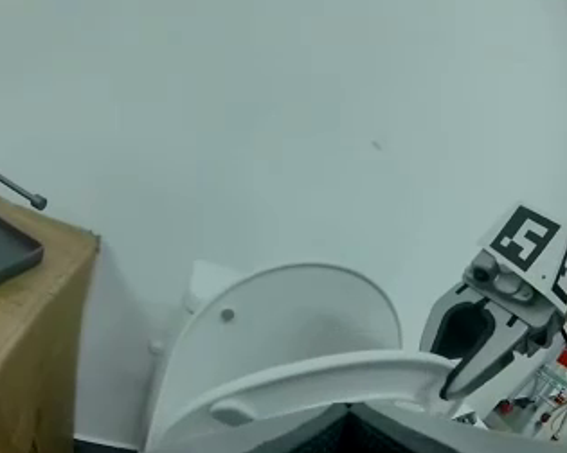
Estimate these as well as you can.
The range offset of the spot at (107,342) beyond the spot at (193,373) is 0.208 m.
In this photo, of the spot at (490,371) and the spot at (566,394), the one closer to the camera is the spot at (490,371).
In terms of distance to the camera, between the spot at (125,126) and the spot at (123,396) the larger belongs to the spot at (123,396).
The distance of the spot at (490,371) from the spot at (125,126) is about 0.591 m.
